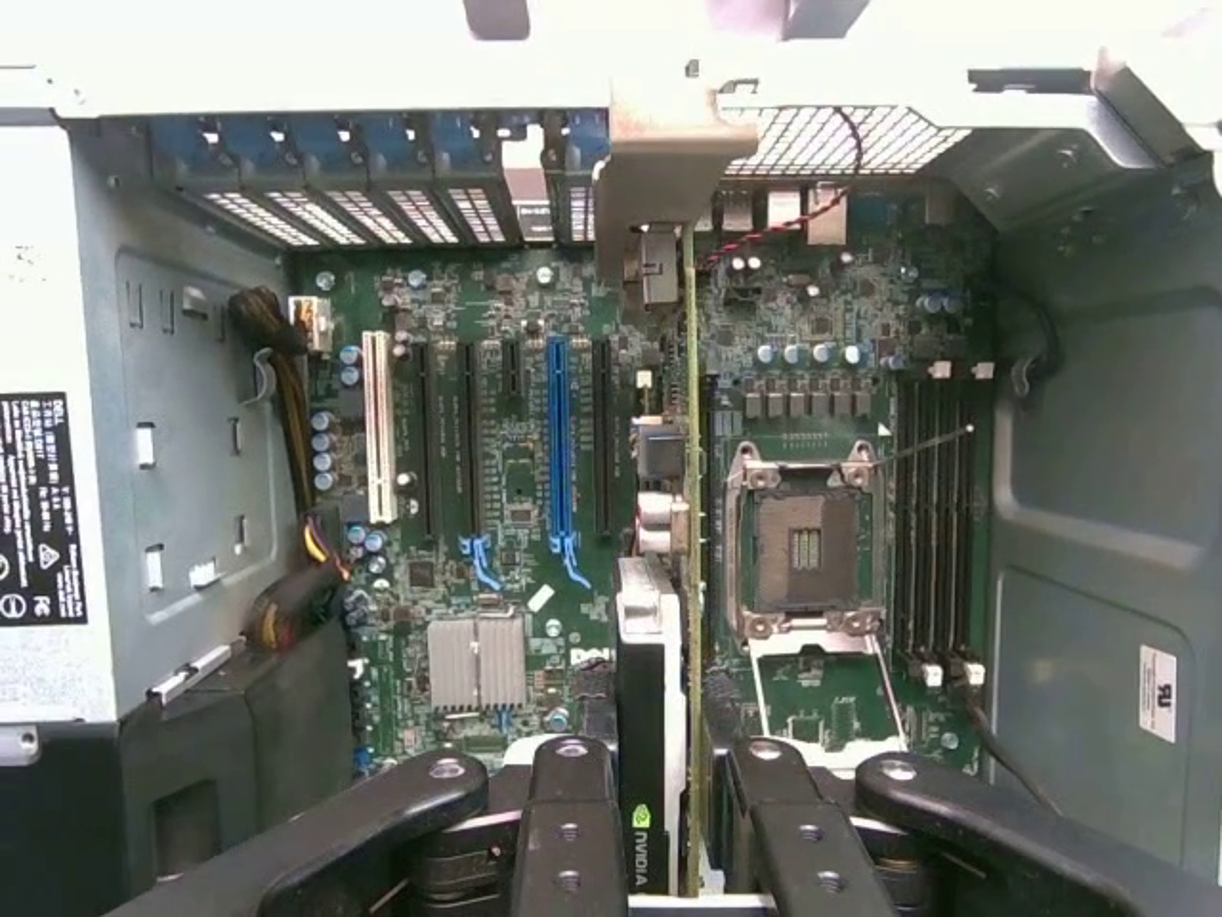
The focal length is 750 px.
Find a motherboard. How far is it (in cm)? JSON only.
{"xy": [493, 411], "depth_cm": 35.1}
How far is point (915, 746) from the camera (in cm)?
37.1
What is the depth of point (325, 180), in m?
0.238
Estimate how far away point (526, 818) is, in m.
0.087
